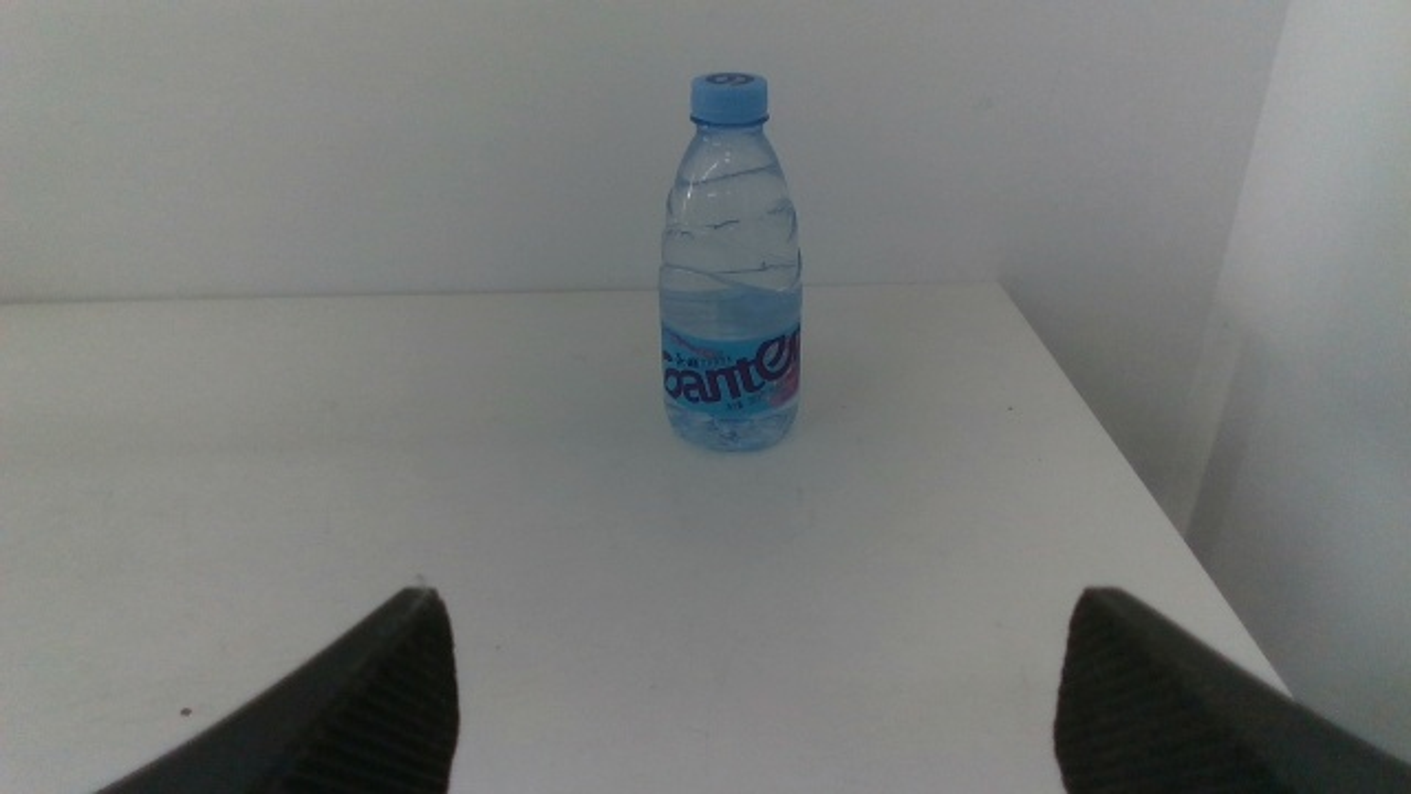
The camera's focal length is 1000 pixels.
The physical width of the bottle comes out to 5.9 centimeters.
